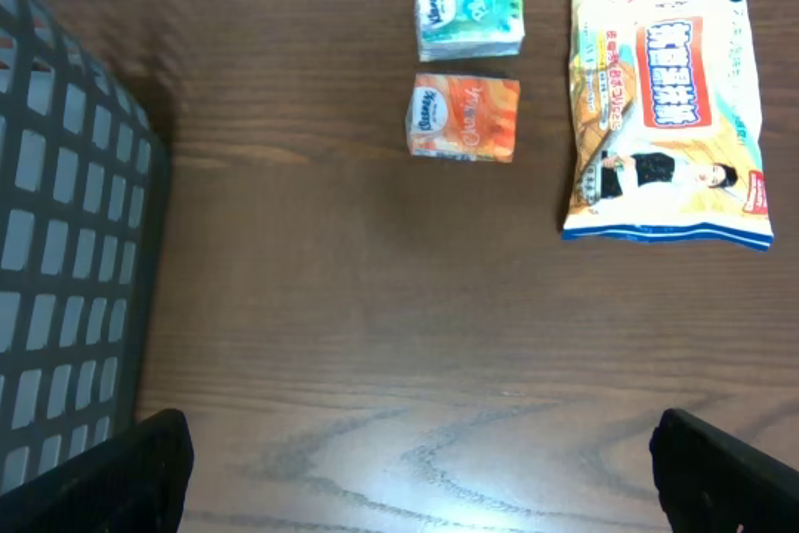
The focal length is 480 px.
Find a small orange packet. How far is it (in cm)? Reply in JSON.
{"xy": [463, 105], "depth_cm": 32.8}
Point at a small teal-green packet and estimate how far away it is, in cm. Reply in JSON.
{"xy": [466, 28], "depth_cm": 33.3}
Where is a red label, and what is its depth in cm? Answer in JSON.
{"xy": [676, 105], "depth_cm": 31.1}
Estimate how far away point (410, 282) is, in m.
0.343
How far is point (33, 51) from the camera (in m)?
0.211
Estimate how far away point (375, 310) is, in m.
0.342
